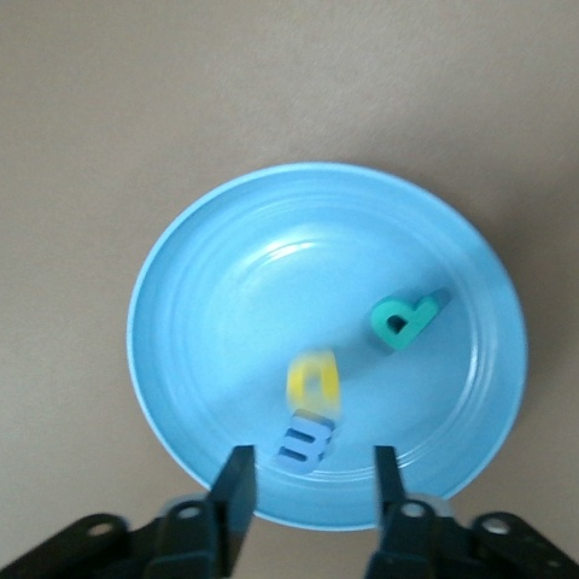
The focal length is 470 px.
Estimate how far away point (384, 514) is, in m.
0.120
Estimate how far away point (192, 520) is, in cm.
11.2
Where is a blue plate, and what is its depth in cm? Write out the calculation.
Position in the image: (273, 270)
Endpoints: (145, 413), (506, 275)
Size in the image = √((506 - 145)² + (413 - 275)²) = 386 px
True size ≈ 19.3 cm
Distance from the camera = focal length · true size / size in the image = 470 · 19.3 / 386 = 23.5 cm
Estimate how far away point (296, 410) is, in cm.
25.8
